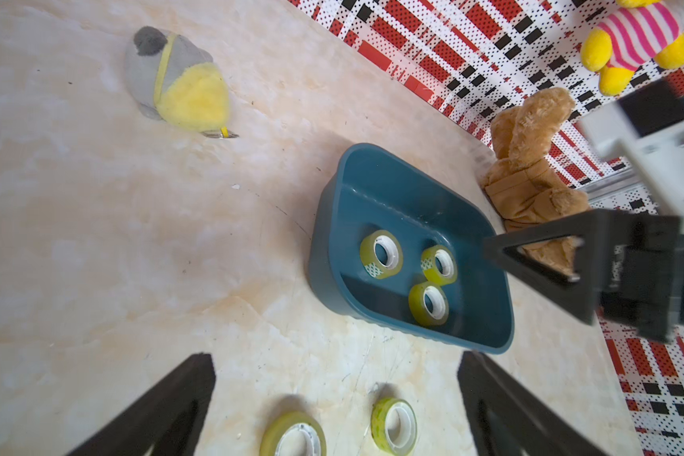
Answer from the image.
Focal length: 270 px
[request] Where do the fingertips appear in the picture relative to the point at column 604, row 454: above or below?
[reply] Above.
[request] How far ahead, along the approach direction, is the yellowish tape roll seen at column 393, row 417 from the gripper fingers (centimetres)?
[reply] 8cm.
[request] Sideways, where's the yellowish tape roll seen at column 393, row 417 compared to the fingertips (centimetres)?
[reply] Right by 6cm.
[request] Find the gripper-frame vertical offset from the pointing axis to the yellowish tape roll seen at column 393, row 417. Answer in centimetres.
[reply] Down by 19cm.
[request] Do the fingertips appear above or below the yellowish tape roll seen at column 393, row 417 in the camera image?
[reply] Above.
